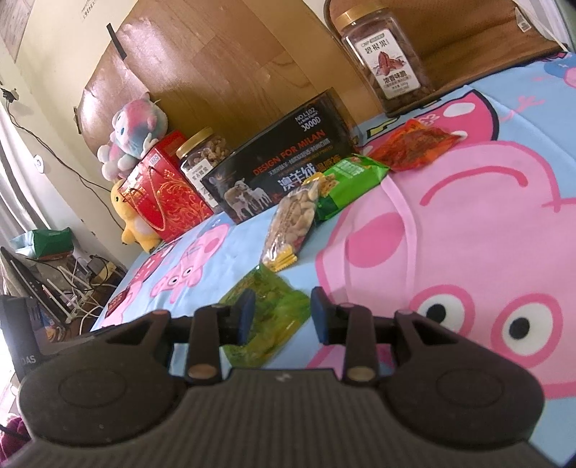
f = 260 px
distance camera pixel 199,342 Roughly 68 mm
Tell me how far it is between pixel 362,80 and pixel 272,262. Roughly 399 mm
So how far away from us is pixel 274,89 in this picture? Roughly 476 mm
Is pixel 362,80 nearer the camera than pixel 229,253, or is it the reverse? Pixel 229,253
What distance separates pixel 272,262 from the camera? Roughly 203 mm
Pixel 283,59 is how far from pixel 199,342? Roughly 507 mm
